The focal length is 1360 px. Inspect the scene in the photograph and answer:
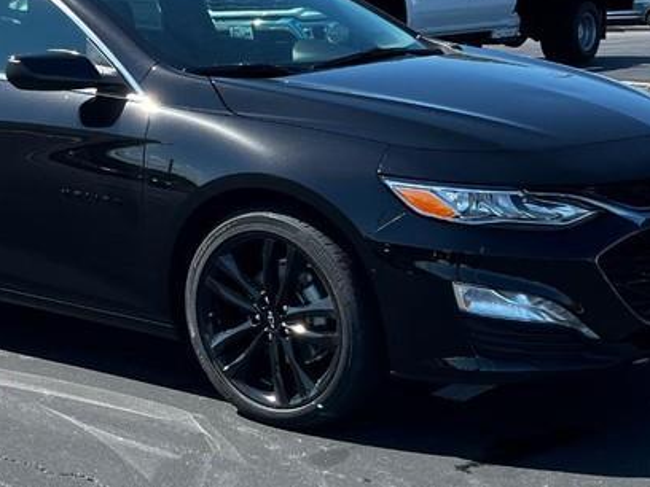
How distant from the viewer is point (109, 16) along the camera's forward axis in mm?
4800

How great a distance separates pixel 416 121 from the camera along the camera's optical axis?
4.19 meters

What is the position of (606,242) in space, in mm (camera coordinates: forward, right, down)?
(4002, 809, -2)

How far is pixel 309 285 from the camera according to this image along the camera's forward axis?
428 centimetres

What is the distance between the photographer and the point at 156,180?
14.8 feet

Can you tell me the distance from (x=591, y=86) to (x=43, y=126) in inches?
76.4

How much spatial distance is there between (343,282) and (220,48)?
1.15 metres

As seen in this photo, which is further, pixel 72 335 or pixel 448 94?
pixel 72 335

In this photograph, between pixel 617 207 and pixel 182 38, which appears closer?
pixel 617 207

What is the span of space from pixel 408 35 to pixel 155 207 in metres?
1.62

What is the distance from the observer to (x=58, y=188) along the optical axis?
15.6 feet

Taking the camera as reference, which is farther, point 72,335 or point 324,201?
point 72,335

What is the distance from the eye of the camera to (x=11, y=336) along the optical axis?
5.59m

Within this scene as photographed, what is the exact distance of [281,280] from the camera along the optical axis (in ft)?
14.2

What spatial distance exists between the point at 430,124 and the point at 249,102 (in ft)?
2.06

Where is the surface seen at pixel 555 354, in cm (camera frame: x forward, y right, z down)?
(403, 67, 32)

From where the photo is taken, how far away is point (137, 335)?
5.64 meters

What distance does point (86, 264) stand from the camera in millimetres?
4729

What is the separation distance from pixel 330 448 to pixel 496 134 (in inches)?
43.3

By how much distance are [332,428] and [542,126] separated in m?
1.16

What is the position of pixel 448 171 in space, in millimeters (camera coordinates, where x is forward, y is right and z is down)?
(4031, 361, -213)
